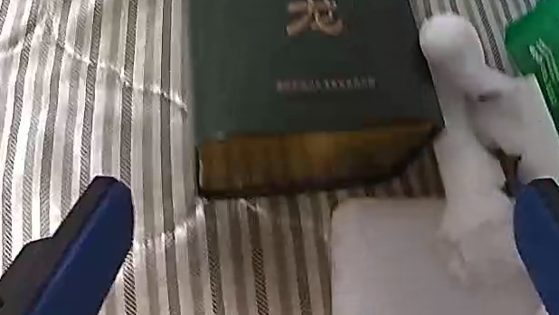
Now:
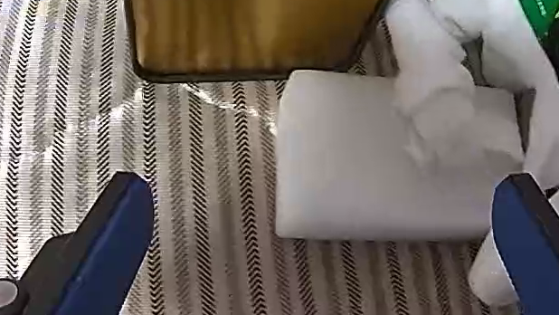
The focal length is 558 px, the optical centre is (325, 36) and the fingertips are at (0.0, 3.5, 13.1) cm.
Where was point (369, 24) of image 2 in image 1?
[417, 150]
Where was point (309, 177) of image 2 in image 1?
[364, 296]
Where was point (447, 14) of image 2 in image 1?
[488, 133]
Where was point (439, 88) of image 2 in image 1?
[482, 221]
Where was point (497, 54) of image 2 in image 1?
[532, 171]
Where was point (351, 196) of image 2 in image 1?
[401, 308]
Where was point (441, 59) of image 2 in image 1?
[484, 192]
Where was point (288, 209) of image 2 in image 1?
out of view
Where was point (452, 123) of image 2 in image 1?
[493, 247]
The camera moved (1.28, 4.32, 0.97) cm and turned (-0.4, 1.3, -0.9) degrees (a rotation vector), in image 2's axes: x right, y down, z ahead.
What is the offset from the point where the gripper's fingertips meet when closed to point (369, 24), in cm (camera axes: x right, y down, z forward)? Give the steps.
Same point in image 1: (417, 150)
Lens distortion: small
With the camera's turn undone = (417, 150) rotated by (0.4, -1.3, 0.9) degrees = (402, 147)
Parallax in y = 147 - 24 = 123 px
Pixels from centre = 147 - 36 = 111 px
Depth = (focal length * move down - pixels from centre * move ahead) / parallax = (558 * 4.32 - 111 * 0.97) / 123 = (2410.56 - 107.67) / 123 = 2302.89 / 123 = 18.7 cm
Right of the camera = (x - centre x) * depth / focal length = (369 - 325) * 18.7 / 558 = 1.5 cm
Down from the camera = (y - centre y) * depth / focal length = (24 - 36) * 18.7 / 558 = -0.4 cm
From the fingertips = (right, down, depth) - fingertips = (1.5, -0.4, 18.7) - (0.0, 3.5, 13.1) = (1.5, -3.9, 5.6) cm
Between the fingers? no
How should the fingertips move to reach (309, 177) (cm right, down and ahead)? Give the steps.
Same point in image 1: (364, 296)
Lens distortion: too large to triangulate
Depth: about 15.8 cm
Right of the camera = (x - centre x) * depth / focal length = (309 - 325) * 15.8 / 558 = -0.5 cm
Down from the camera = (y - centre y) * depth / focal length = (177 - 36) * 15.8 / 558 = 4.0 cm
From the fingertips = (right, down, depth) - fingertips = (-0.5, 4.0, 15.8) - (0.0, 3.5, 13.1) = (-0.5, 0.5, 2.7) cm
Between the fingers? no
